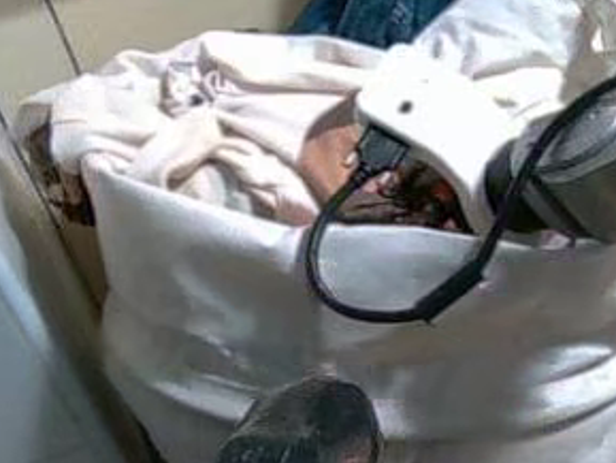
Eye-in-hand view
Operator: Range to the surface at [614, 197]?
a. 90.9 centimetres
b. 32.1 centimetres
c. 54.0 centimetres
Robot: b
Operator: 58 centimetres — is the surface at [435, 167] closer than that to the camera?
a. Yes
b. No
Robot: a
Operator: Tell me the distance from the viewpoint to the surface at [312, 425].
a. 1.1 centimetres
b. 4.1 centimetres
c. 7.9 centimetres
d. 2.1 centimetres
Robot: c
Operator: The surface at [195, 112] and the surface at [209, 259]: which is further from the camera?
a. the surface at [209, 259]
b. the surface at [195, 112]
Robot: b
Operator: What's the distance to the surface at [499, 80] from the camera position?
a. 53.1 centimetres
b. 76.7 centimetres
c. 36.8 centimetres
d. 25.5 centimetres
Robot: a
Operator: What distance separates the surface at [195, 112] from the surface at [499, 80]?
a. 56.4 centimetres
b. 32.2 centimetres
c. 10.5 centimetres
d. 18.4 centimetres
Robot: d
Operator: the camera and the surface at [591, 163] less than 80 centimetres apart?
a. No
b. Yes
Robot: b
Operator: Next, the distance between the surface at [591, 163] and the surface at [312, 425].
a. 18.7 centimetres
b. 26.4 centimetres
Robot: b
